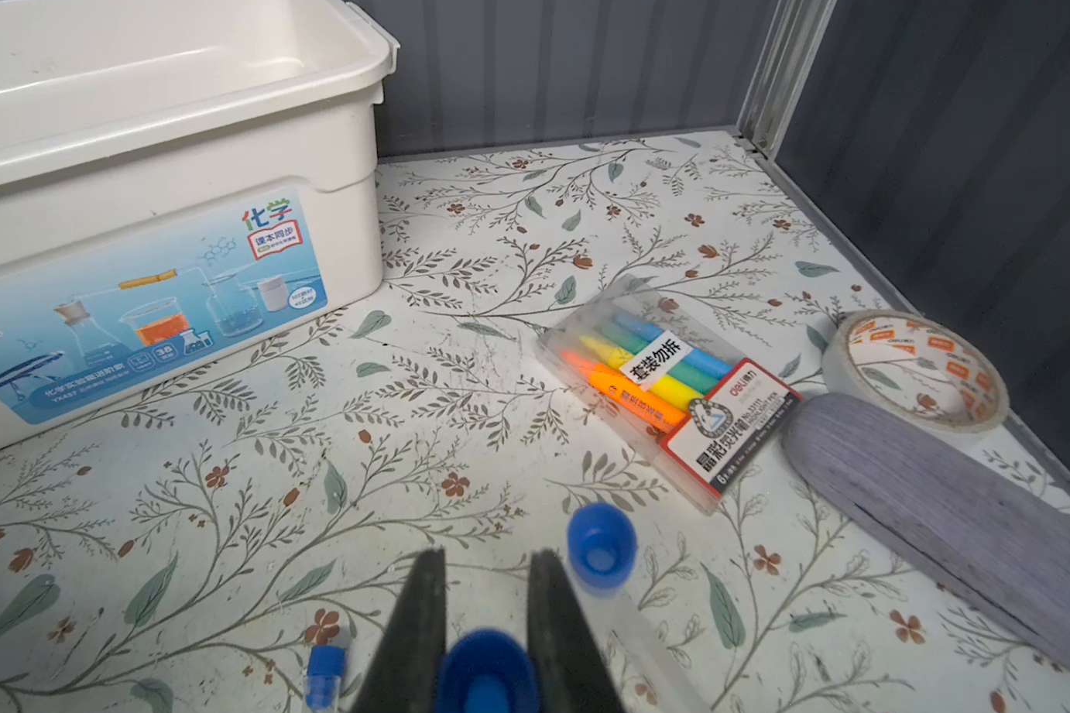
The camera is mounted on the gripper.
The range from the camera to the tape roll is 35.5 centimetres.
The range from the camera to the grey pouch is 22.6 centimetres.
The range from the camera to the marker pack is 31.3 centimetres.
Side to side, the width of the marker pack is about 13.6 centimetres.
